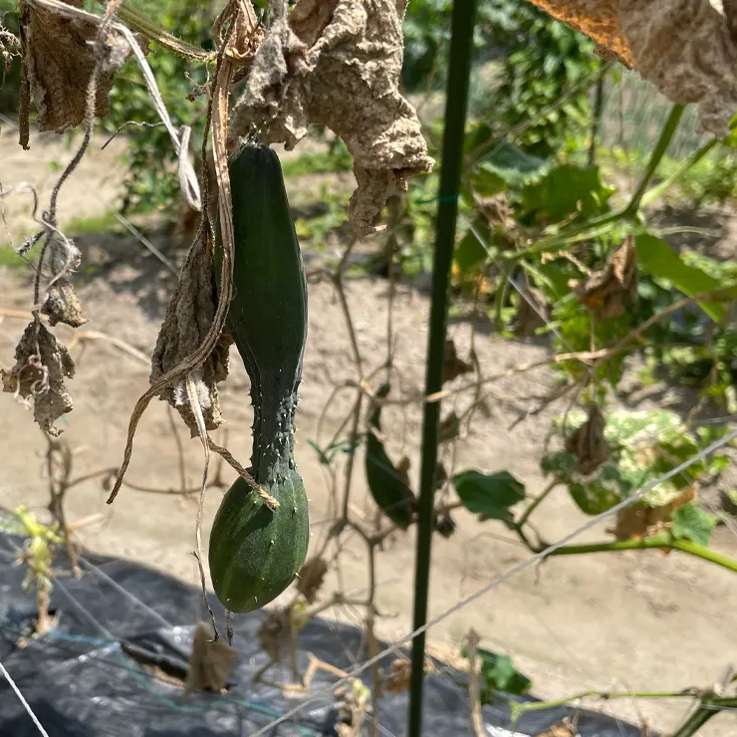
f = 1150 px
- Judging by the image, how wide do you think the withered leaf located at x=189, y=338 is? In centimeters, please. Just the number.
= 2.7
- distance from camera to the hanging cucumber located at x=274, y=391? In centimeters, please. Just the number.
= 48.0
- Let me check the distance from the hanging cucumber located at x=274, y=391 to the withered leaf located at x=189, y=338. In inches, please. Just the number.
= 2.9
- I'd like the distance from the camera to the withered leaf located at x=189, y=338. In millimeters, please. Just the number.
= 418
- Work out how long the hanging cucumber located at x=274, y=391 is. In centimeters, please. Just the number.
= 19.0
